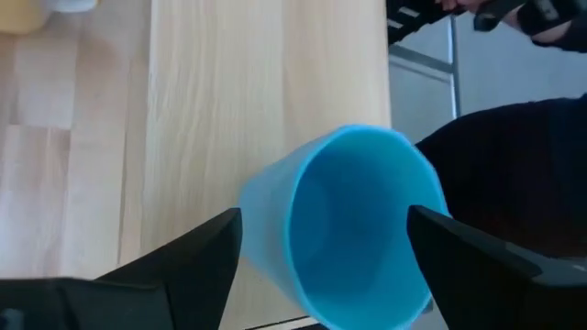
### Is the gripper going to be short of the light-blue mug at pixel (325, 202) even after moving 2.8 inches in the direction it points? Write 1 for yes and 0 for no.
1

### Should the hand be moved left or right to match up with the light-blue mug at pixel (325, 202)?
right

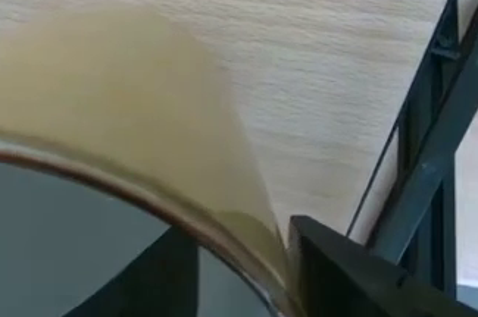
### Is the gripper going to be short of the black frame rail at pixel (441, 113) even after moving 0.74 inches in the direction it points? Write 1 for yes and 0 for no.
1

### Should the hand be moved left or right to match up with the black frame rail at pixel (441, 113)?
right

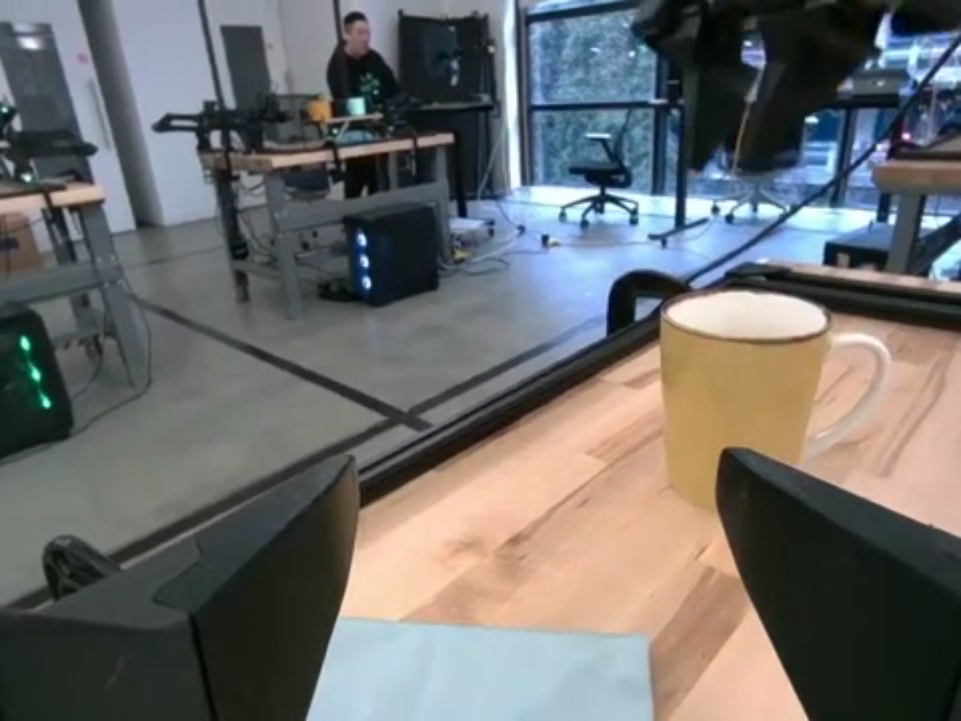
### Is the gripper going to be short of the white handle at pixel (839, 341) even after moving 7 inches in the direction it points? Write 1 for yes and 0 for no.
1

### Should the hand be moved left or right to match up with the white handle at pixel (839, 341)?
right

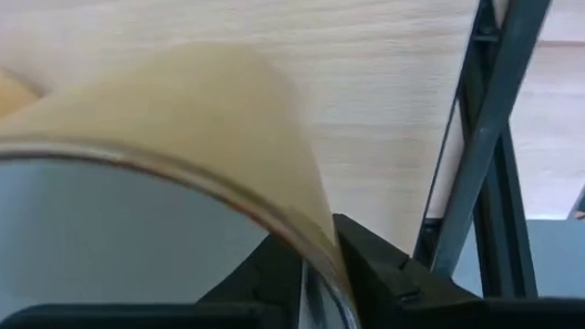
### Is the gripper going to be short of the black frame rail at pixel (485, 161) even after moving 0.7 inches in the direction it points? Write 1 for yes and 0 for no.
1

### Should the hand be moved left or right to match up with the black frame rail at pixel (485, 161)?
right

